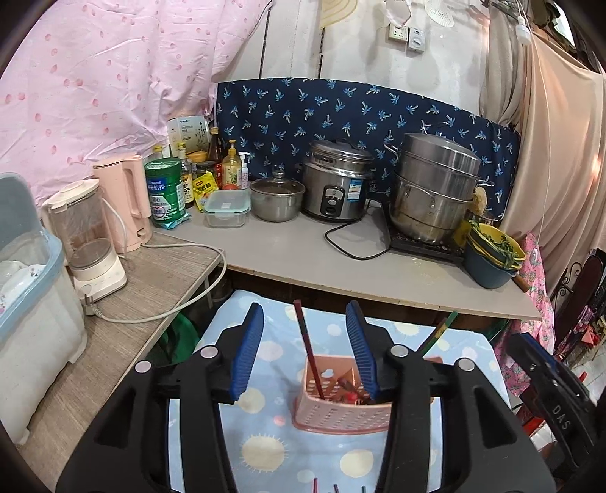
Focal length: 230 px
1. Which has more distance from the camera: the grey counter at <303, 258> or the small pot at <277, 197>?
the small pot
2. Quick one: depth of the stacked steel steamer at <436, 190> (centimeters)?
57.1 cm
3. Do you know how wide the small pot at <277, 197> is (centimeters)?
17.3 cm
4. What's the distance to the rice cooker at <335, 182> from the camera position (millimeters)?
719 mm
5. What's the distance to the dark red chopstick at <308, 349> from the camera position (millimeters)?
245 mm
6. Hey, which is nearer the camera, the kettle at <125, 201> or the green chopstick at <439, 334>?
the green chopstick
